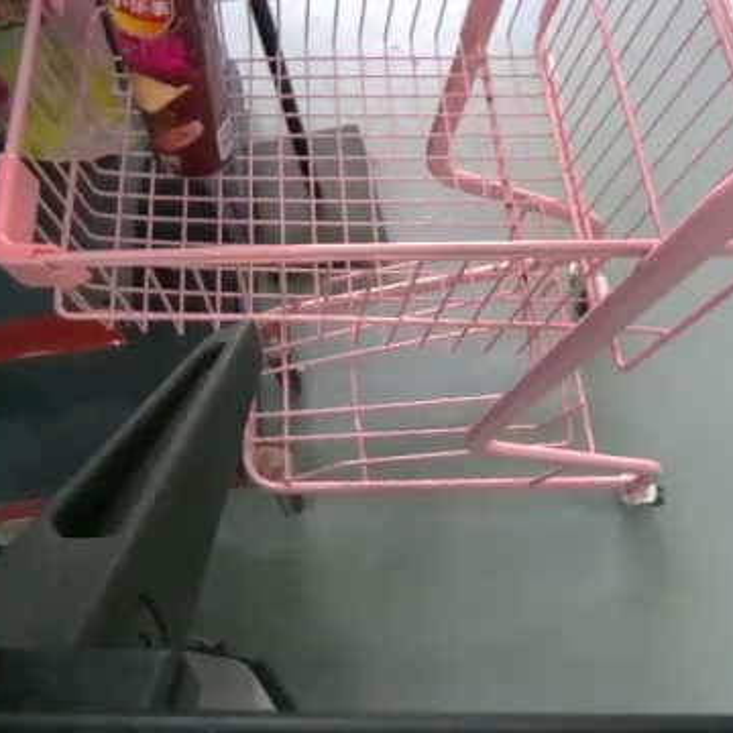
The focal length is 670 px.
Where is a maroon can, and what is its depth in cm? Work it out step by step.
Pixel: (159, 60)
Endpoints: (130, 92), (223, 78)
Size in the image = sqrt((223 - 130)^2 + (92 - 78)^2) = 94 px
Physical size ≈ 6.3 cm
Depth = focal length * physical size / size in the image = 670 * 6.3 / 94 = 44.9 cm
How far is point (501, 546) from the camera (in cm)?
105.3
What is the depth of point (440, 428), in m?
1.083
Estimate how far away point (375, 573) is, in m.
1.026
